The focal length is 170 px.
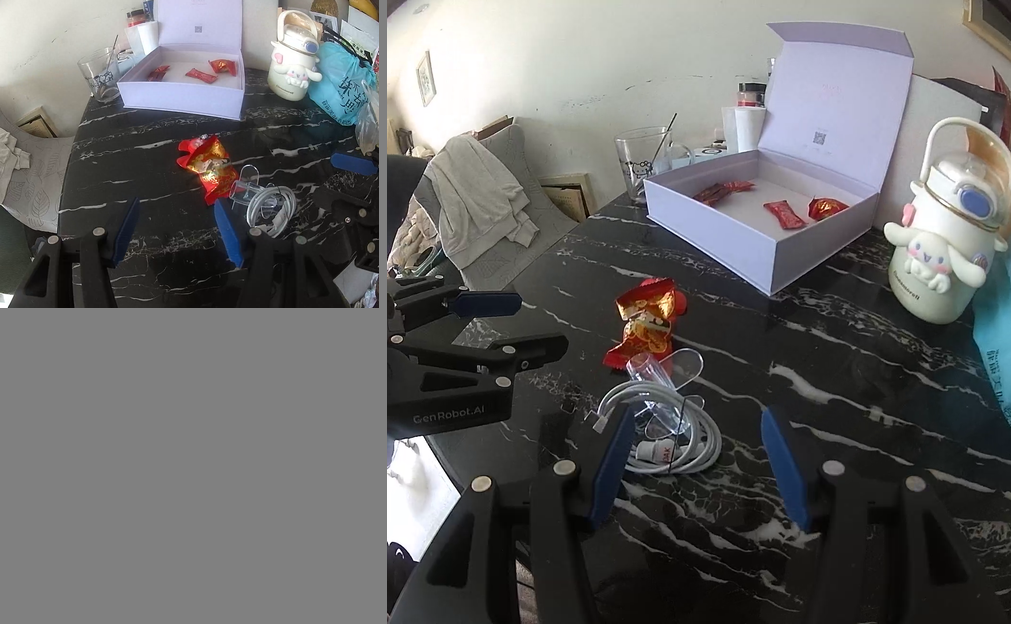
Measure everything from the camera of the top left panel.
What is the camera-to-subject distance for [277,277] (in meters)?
0.12

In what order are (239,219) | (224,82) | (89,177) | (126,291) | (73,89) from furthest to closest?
(73,89)
(224,82)
(89,177)
(126,291)
(239,219)

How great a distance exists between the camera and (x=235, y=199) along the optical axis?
17.2 cm

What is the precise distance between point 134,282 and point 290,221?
195mm

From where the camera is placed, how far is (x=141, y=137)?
25.0cm

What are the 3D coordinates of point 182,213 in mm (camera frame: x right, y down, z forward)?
(-7, 68, 179)

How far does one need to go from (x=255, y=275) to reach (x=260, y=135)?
8.83 inches

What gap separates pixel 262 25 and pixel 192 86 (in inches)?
11.92

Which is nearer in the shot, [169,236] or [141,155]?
[169,236]

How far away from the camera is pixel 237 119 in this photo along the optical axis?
0.26 meters

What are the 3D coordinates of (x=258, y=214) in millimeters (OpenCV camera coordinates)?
(82, 70, 173)

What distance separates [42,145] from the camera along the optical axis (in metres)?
0.58

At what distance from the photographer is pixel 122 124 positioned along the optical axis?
27.2 cm

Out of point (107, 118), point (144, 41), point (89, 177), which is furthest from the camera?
point (144, 41)

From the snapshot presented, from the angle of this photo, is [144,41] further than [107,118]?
Yes

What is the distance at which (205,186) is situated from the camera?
18.9 centimetres

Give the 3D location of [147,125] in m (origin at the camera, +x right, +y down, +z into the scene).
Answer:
(-0.069, -0.048, 0.266)

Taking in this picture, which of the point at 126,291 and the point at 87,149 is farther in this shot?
the point at 87,149

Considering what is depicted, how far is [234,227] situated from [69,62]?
2.507ft

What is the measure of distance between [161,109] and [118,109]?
94mm

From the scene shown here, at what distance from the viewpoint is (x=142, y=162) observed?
0.729 feet

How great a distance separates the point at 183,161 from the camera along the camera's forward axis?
213 millimetres

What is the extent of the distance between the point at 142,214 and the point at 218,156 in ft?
0.37
